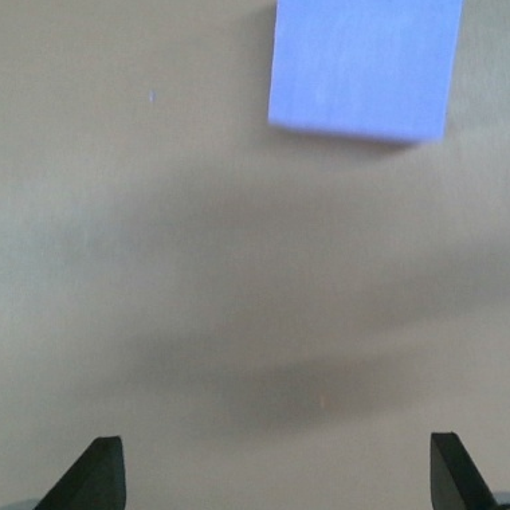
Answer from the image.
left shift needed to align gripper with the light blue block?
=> no
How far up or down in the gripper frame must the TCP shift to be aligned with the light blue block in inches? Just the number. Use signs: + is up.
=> 5.6
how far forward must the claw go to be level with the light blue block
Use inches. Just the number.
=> 1.1
